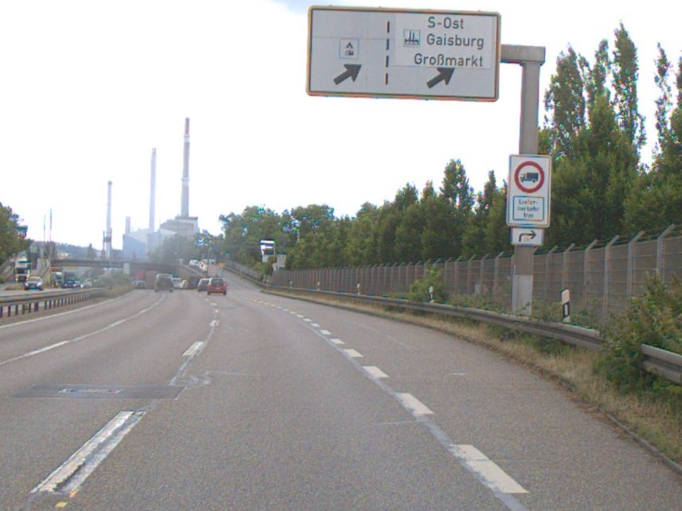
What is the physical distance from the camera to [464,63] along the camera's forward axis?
3204 centimetres

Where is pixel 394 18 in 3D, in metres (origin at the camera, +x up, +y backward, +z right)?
(5.30, -32.07, 1.24)

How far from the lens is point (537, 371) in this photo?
76.4ft

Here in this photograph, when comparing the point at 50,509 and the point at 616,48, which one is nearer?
the point at 50,509

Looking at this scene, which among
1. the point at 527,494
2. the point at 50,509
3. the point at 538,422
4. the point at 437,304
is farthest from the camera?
the point at 437,304

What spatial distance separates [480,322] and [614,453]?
27.7m

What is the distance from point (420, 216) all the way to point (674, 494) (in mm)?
63506

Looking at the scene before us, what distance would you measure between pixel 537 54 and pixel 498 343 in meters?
6.58

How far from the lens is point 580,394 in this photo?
18263mm

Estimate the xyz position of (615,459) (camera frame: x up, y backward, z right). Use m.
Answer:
(-1.68, -11.72, 2.36)

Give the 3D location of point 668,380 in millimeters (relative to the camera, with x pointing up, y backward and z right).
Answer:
(-1328, -15216, 3663)

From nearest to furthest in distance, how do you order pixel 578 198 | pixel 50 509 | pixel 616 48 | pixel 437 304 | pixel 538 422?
pixel 50 509
pixel 538 422
pixel 578 198
pixel 437 304
pixel 616 48

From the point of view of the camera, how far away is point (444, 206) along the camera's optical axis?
65.3 m

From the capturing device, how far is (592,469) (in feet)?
36.7

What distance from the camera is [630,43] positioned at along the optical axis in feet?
240

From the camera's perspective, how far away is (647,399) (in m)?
16.0

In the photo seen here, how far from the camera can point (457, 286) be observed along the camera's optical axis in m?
48.1

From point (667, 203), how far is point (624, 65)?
136ft

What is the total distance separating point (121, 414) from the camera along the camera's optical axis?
15.5 metres

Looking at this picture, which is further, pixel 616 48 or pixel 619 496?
pixel 616 48

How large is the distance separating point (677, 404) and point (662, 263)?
6225 millimetres

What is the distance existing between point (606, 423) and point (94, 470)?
6154 millimetres
